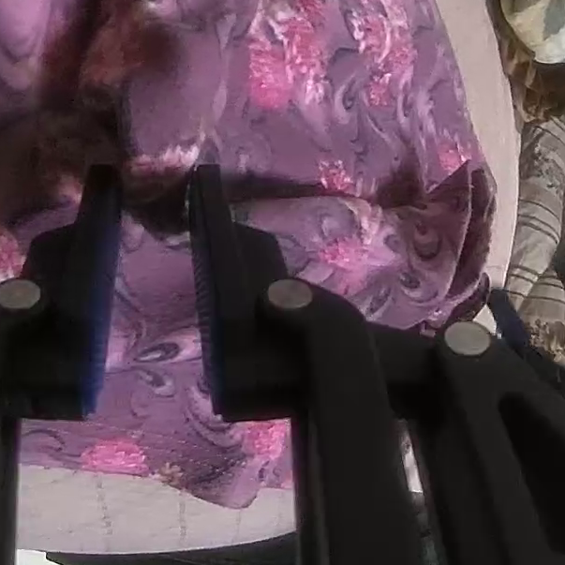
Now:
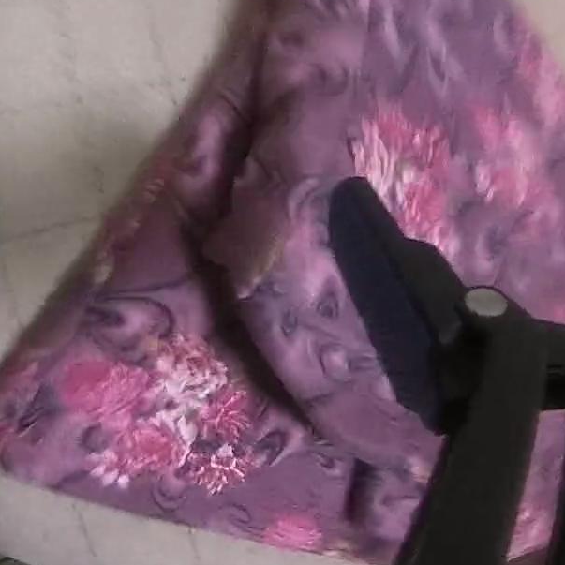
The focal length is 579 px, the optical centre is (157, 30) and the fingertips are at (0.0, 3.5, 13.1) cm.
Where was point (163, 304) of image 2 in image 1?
out of view
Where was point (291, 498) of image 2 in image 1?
[111, 421]
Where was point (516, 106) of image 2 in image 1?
out of view
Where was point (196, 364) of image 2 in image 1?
out of view
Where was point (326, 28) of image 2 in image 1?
out of view
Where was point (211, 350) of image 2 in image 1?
[14, 243]
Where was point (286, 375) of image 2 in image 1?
[117, 279]
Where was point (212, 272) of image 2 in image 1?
[26, 133]
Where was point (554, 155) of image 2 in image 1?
[417, 21]
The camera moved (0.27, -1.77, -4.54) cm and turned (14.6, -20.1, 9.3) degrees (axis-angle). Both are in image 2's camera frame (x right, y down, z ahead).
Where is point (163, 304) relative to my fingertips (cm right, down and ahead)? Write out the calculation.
Same point in image 1: out of view, so can't triangulate
Depth by eye ≈ 14.2 cm
Right of the camera ≈ 0.1 cm
Down from the camera ≈ 7.3 cm
Offset = (right, down, depth) - fingertips = (0.1, 7.3, 14.2) - (0.0, 3.5, 13.1) = (0.1, 3.8, 1.1) cm
Between the fingers? no
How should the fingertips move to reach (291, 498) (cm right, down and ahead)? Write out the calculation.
Same point in image 1: (111, 421)
Lens distortion: too large to triangulate
Depth by eye ≈ 13.9 cm
Right of the camera ≈ 4.4 cm
Down from the camera ≈ 15.3 cm
Offset = (right, down, depth) - fingertips = (4.4, 15.3, 13.9) - (0.0, 3.5, 13.1) = (4.4, 11.8, 0.8) cm
Between the fingers? no
